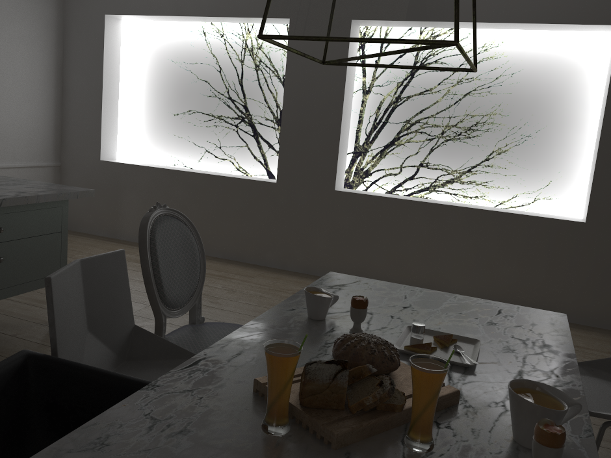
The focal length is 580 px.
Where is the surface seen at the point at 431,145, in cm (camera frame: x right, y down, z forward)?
(99, -66, 452)

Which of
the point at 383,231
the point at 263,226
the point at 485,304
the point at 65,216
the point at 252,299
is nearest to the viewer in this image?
the point at 485,304

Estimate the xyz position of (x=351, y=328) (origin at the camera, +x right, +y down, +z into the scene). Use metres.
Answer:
(0.13, 0.28, 1.63)

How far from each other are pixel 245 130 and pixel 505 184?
2.23 m

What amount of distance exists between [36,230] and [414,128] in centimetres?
290

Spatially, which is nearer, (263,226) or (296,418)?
(296,418)

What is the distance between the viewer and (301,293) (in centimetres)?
196

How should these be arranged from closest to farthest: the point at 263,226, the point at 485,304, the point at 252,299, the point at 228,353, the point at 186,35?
the point at 228,353
the point at 485,304
the point at 252,299
the point at 263,226
the point at 186,35

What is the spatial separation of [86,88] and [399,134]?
2809 mm

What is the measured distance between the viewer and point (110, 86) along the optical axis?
5.16 metres

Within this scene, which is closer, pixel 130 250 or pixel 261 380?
pixel 261 380

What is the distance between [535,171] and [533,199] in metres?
0.21

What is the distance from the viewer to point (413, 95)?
451 centimetres

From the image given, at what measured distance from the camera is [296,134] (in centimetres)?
447

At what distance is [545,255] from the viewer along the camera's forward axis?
12.9ft

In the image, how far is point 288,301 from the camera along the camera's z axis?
6.12ft

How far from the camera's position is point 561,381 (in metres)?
1.42

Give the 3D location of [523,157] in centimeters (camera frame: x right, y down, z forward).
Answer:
(162, -53, 429)

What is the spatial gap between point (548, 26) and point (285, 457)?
3728mm

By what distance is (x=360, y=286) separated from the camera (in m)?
2.13

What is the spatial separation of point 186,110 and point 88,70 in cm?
92

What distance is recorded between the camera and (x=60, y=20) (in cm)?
509
